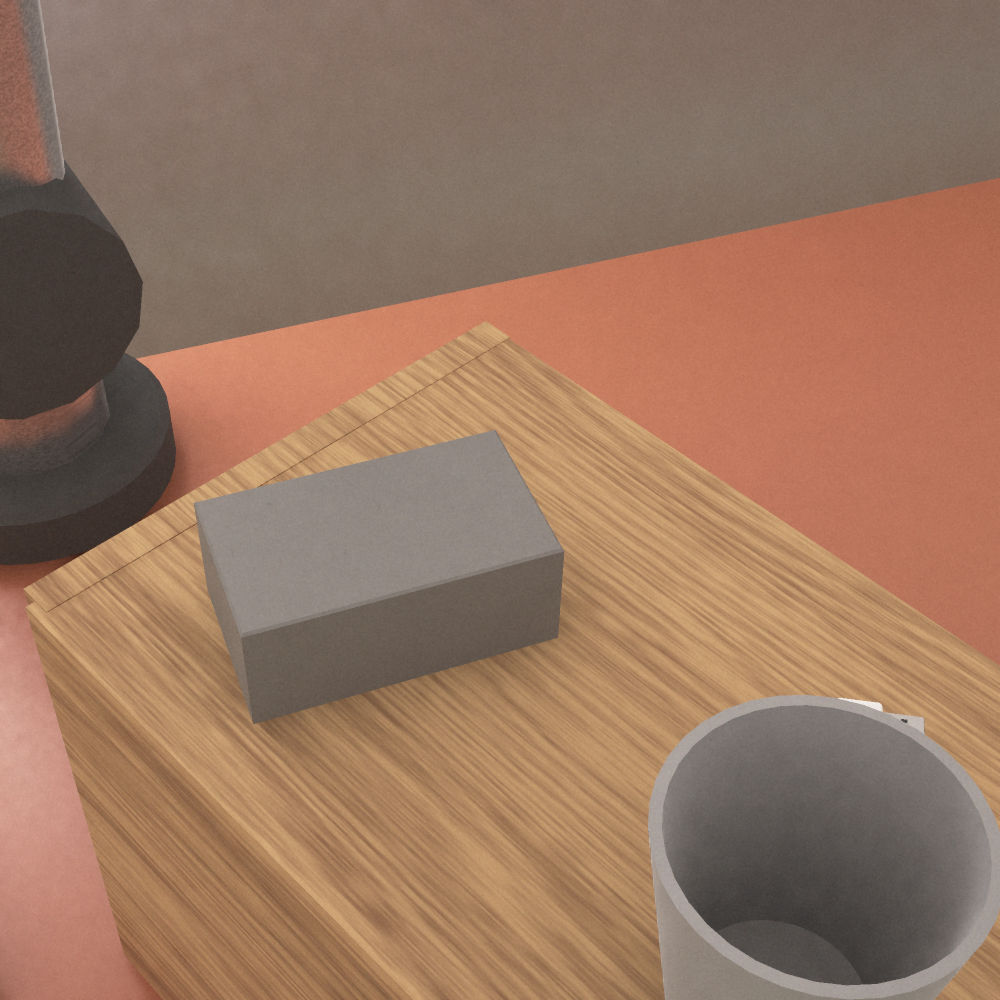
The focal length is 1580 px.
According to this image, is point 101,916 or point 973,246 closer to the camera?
point 101,916

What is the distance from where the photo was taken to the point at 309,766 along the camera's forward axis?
441 millimetres

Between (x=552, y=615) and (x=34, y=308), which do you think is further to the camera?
(x=34, y=308)

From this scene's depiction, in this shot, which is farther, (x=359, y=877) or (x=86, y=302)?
(x=86, y=302)

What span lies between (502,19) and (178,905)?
2.091 ft

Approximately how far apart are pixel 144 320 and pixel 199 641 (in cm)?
60.1

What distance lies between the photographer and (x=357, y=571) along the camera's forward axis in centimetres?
44.1

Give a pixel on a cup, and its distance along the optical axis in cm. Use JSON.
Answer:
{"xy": [818, 857], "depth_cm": 38.9}

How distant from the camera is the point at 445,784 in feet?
1.436

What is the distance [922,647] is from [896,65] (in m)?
0.746

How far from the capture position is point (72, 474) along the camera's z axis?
0.771m

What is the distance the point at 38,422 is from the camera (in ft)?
2.466

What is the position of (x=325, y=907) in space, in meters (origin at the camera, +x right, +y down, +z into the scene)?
(-0.045, 0.106, 0.410)

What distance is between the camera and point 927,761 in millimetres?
354

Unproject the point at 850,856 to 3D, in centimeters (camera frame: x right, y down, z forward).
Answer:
(8.5, 8.7, 38.3)

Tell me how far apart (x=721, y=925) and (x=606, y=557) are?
13.6 centimetres

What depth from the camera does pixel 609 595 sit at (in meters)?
0.489

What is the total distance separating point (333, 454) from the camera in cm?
53.2
